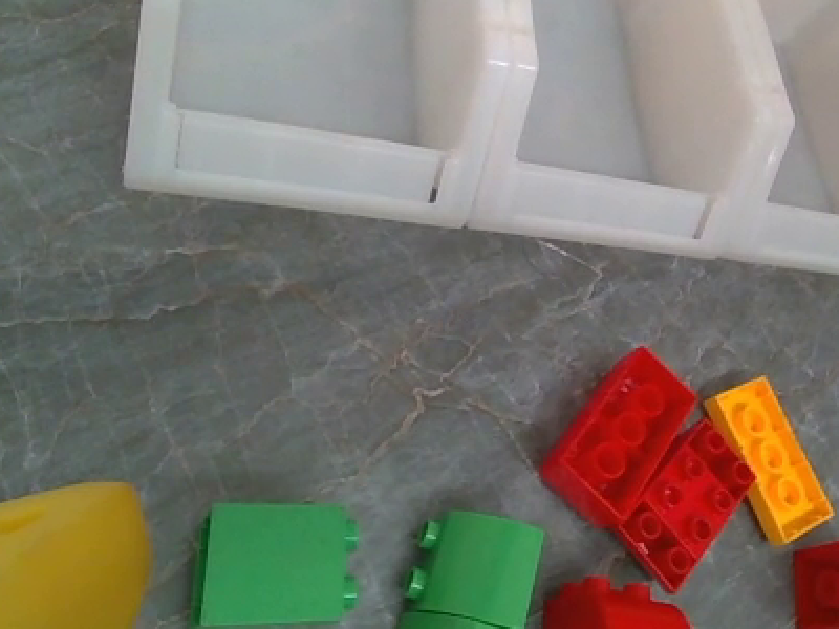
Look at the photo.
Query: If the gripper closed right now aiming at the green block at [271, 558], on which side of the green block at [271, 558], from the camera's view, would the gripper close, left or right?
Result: right
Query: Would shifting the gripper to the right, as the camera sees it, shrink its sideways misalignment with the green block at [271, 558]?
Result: no
